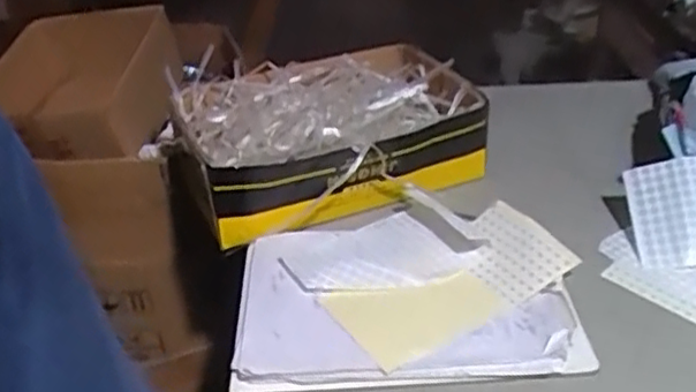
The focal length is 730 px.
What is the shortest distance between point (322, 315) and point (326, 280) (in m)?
0.05

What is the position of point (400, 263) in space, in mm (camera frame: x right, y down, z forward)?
(55, 70, 766)

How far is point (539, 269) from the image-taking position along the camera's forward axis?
2.354ft

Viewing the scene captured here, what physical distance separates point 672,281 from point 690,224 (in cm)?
11.6

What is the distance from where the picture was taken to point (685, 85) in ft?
2.77

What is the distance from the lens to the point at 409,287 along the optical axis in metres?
0.74

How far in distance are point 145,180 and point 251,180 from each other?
0.877 feet

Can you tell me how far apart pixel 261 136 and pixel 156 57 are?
1.418 ft

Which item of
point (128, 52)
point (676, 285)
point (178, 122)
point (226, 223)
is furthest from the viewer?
point (128, 52)

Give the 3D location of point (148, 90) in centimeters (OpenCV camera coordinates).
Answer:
(-33.9, -17.9, 124.4)

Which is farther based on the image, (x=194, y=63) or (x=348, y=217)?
(x=194, y=63)

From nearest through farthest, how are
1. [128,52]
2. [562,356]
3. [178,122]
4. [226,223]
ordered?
[562,356] → [226,223] → [178,122] → [128,52]

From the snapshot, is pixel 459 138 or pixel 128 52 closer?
pixel 459 138

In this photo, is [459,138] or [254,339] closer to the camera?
[254,339]

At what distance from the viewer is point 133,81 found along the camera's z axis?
1256 mm

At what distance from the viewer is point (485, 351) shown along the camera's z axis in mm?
662

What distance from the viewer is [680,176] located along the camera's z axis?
2.553 feet

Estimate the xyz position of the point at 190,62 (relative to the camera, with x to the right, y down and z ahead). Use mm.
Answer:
(-277, -234, 1294)

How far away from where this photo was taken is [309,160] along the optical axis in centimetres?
80.0

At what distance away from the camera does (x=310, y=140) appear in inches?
31.93

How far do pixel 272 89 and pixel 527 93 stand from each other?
14.39 inches

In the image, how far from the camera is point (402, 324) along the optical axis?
699mm

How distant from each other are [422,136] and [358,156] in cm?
8.4
